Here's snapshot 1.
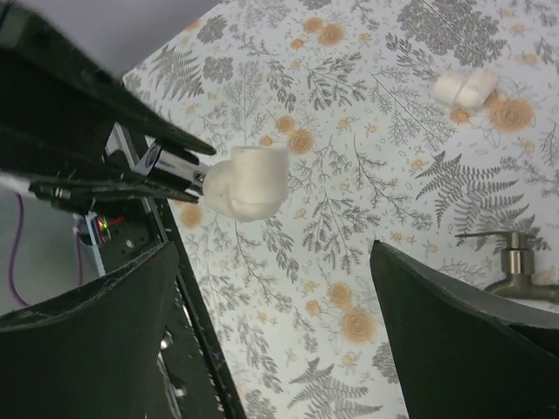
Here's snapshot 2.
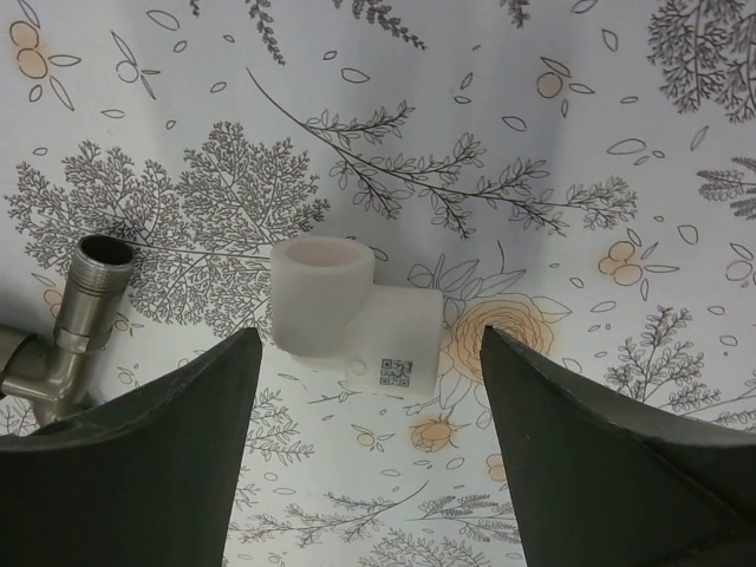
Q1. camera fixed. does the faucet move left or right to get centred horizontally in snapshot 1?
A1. left

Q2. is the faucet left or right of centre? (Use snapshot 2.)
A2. left

